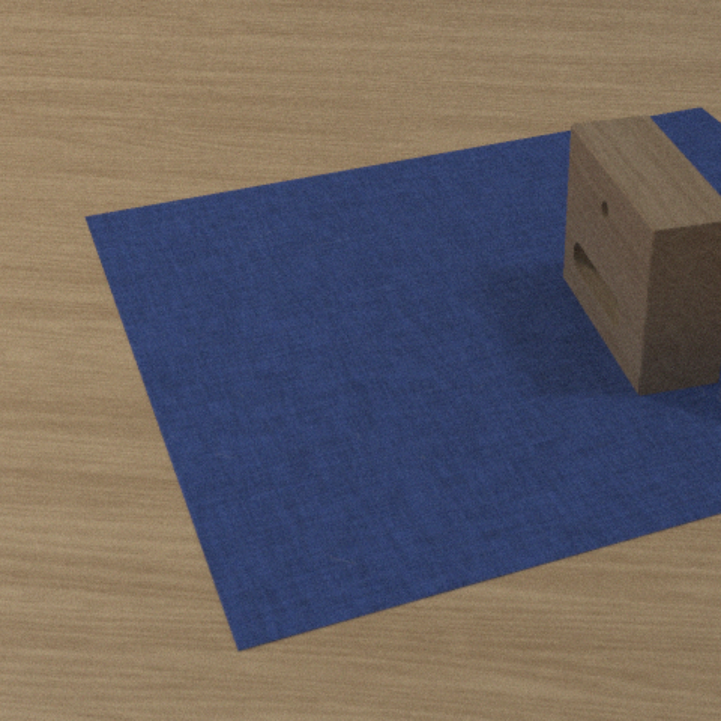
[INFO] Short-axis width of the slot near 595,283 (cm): 1.1 centimeters
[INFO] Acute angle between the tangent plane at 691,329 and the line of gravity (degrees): 0 degrees
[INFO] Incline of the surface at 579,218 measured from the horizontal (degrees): 90 degrees
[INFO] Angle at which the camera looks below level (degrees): 35 degrees
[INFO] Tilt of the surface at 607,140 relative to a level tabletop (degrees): 0 degrees
